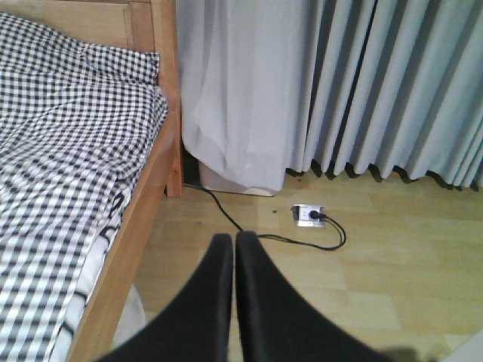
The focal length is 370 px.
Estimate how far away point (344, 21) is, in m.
1.319
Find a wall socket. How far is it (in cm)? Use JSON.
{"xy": [300, 210], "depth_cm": 145.8}
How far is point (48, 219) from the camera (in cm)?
63.3
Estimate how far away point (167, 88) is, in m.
1.226
